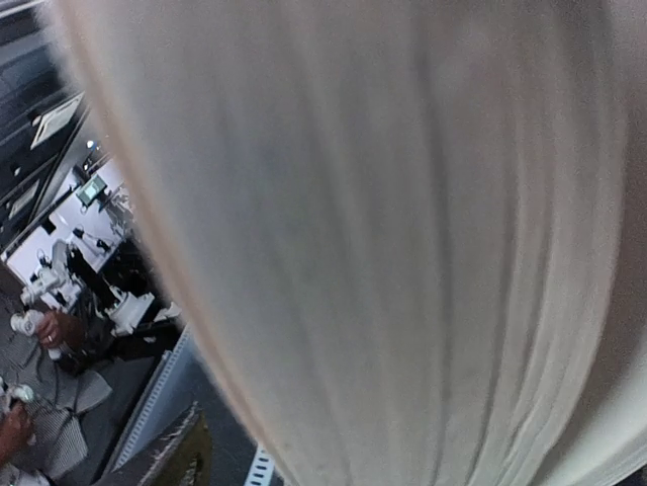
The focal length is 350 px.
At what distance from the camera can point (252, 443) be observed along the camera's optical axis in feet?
1.30

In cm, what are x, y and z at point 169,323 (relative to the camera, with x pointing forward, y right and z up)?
(80.1, -36.3, -20.1)

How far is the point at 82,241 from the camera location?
9.667ft

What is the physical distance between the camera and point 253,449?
1.271 ft

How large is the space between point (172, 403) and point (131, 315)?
476 millimetres

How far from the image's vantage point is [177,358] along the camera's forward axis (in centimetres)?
67.8

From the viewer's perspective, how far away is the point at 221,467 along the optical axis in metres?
0.39

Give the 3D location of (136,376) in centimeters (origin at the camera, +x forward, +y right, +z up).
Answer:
(73.1, -43.5, -32.5)

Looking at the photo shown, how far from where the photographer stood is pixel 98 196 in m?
2.93

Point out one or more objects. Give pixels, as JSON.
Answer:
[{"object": "pages", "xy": [404, 253]}]

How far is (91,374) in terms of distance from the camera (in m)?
0.85

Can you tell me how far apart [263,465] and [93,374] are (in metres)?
0.79

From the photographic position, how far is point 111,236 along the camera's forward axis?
3.01m
